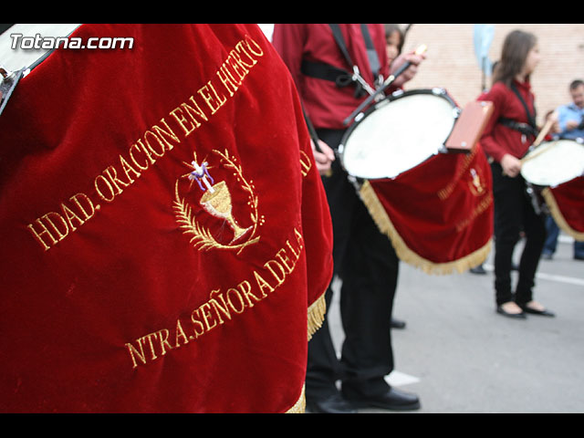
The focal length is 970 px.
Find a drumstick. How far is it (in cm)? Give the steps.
Position in the image: (383, 86)
Endpoints: (344, 124), (426, 46)
Size in pixels = √((426 - 344)² + (124 - 46)²) = 113 px
Physical size ≈ 38.6 cm
Distance from the camera = focal length · physical size / size in pixels = 970 · 38.6 / 113 = 331.3 cm
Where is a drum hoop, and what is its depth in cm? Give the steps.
Position in the image: (386, 102)
Endpoints: (338, 143), (445, 90)
Size in pixels = √((445 - 338)² + (143 - 90)²) = 119 px
Physical size ≈ 38.4 cm
Distance from the camera = focal length · physical size / size in pixels = 970 · 38.4 / 119 = 313.0 cm
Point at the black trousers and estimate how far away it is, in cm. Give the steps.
Position in the image: (356, 297)
Endpoints: (341, 130), (354, 395)
Size in pixels = √((354 - 341)² + (395 - 130)²) = 265 px
Physical size ≈ 90.2 cm
Distance from the camera = focal length · physical size / size in pixels = 970 · 90.2 / 265 = 330.2 cm
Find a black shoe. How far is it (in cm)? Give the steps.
Position in the image: (389, 401)
Endpoints: (349, 401), (419, 401)
Size in pixels = 419 - 349 = 70 px
Physical size ≈ 23.8 cm
Distance from the camera = focal length · physical size / size in pixels = 970 · 23.8 / 70 = 329.8 cm
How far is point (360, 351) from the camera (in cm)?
330.8
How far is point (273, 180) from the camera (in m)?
2.195
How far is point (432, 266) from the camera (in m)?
3.395
